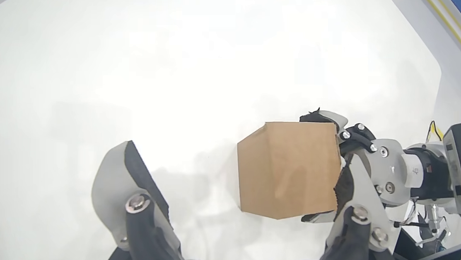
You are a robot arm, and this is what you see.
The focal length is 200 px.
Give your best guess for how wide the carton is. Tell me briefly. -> The carton is roughly 0.108 metres across.
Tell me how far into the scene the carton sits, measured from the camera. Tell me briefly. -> In camera coordinates, the carton has a depth of 0.168 metres.
